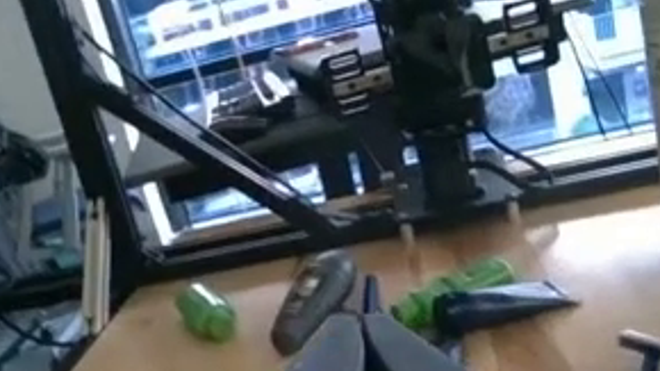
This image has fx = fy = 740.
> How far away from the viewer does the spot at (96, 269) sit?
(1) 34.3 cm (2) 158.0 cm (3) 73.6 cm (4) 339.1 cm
3
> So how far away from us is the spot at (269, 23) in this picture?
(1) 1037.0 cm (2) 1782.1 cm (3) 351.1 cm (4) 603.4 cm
3
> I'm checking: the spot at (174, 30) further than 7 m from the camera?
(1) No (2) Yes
1
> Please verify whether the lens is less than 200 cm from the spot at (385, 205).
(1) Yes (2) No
1
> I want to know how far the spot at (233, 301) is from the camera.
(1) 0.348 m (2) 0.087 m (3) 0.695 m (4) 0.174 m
3
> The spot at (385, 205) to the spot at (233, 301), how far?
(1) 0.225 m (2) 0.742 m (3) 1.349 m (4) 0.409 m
1
